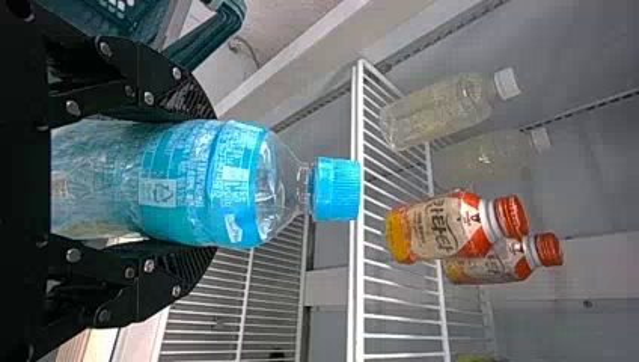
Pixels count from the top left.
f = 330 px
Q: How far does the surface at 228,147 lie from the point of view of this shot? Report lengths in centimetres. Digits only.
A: 14.5
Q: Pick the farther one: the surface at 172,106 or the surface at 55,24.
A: surface at 172,106
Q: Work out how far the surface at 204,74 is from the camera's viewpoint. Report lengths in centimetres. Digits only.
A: 113.8
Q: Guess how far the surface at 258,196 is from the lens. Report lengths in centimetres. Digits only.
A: 14.6
